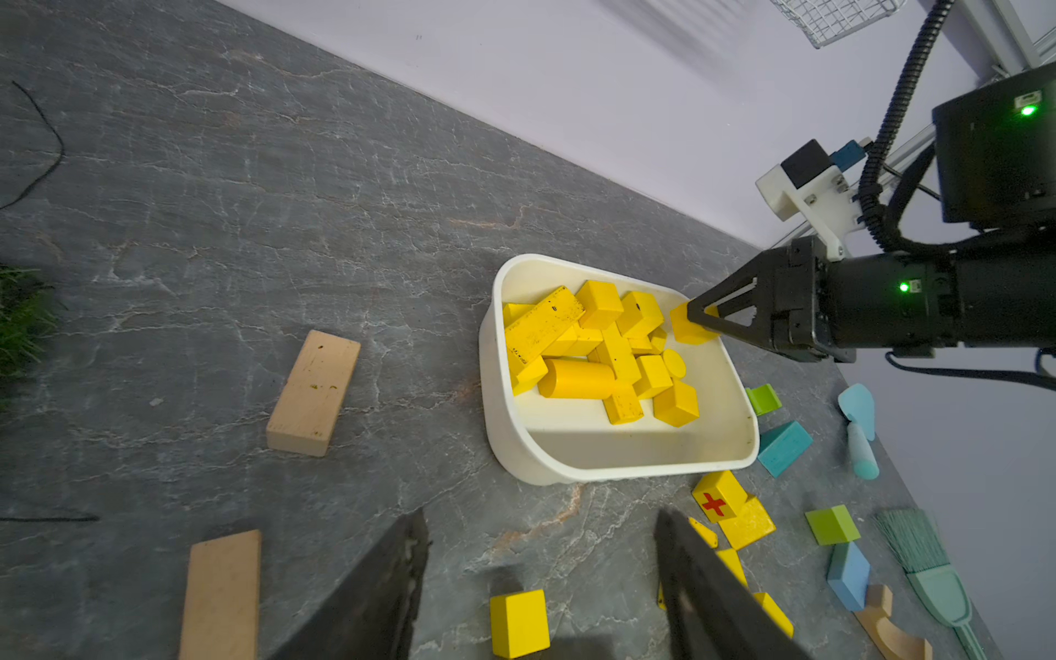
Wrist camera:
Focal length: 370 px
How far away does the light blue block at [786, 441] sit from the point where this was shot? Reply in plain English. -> The light blue block at [786, 441] lies at roughly 16.0 inches from the camera.
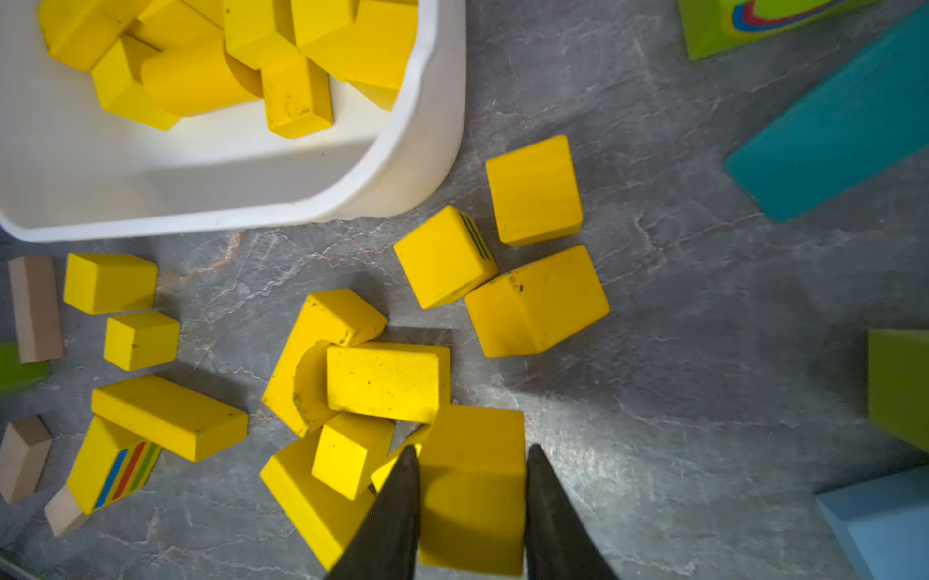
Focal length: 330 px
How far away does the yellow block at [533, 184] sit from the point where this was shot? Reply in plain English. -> The yellow block at [533, 184] lies at roughly 4.6 inches from the camera.
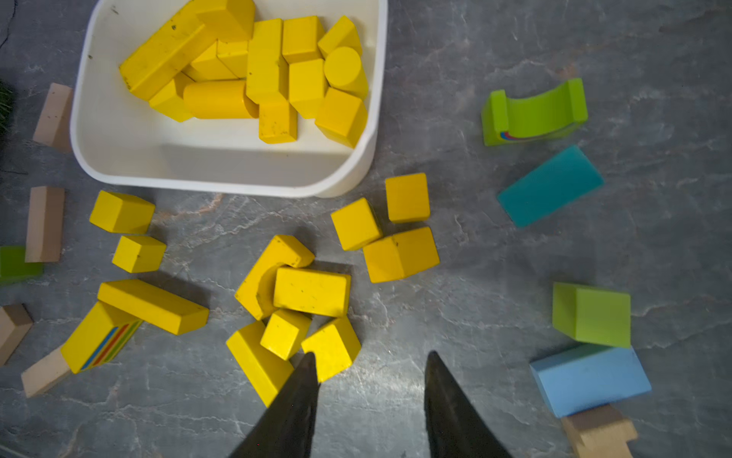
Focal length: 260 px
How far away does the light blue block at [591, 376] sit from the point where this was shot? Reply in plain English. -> The light blue block at [591, 376] lies at roughly 6.6 inches from the camera.
